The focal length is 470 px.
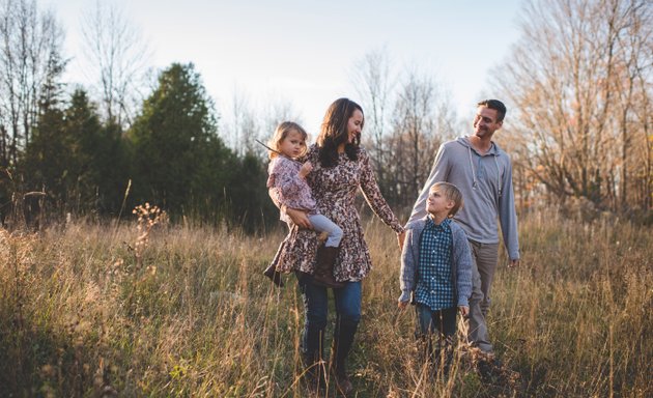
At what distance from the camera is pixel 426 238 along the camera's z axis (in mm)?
3342

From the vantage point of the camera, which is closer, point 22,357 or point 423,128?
point 22,357

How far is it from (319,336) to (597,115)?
15151 mm

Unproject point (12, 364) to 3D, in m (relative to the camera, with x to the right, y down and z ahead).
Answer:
(-1.60, 0.84, 2.41)

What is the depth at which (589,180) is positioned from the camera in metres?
15.1

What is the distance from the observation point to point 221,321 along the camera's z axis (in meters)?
3.58

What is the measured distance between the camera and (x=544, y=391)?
11.9ft

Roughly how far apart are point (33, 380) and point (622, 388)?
3.71 m

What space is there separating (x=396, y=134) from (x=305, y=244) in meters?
13.8

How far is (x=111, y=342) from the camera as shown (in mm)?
2900

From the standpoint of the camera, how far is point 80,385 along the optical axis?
2332 millimetres

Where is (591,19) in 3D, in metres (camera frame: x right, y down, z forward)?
(8.48, -5.76, 15.12)

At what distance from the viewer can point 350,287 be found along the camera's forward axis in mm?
3232

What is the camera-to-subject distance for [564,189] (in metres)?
15.9

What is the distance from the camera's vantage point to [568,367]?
3.76 metres

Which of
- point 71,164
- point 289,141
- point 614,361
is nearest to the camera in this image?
point 289,141

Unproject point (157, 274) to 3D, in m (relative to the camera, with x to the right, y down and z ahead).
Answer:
(-1.74, 0.77, 4.84)

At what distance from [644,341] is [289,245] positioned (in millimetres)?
3363

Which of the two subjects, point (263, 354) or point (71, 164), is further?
point (71, 164)

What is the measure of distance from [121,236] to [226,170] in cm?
902

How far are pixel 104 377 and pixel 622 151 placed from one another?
1642cm

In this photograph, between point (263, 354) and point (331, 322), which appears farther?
point (331, 322)

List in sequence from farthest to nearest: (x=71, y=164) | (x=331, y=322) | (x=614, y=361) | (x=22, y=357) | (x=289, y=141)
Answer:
1. (x=71, y=164)
2. (x=331, y=322)
3. (x=614, y=361)
4. (x=289, y=141)
5. (x=22, y=357)
